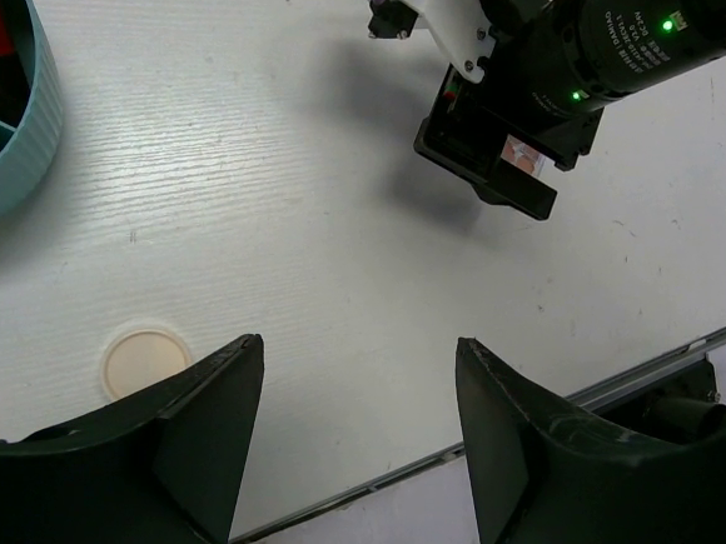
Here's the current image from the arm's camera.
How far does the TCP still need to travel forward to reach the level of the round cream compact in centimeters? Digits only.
7

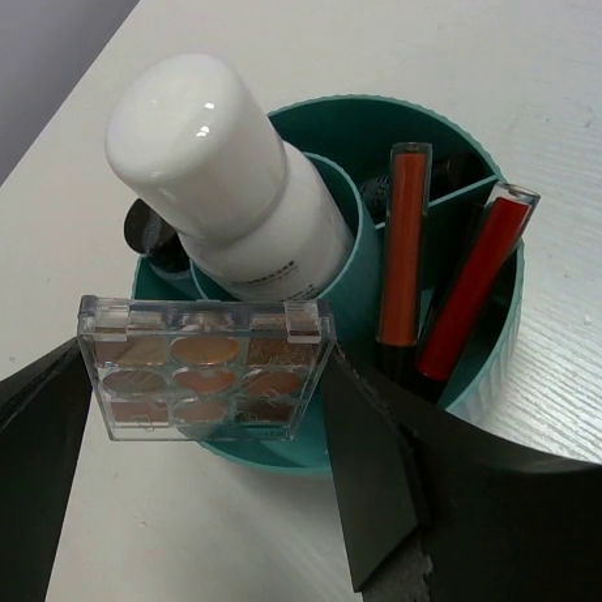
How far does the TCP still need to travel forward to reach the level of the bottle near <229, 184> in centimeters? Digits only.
1

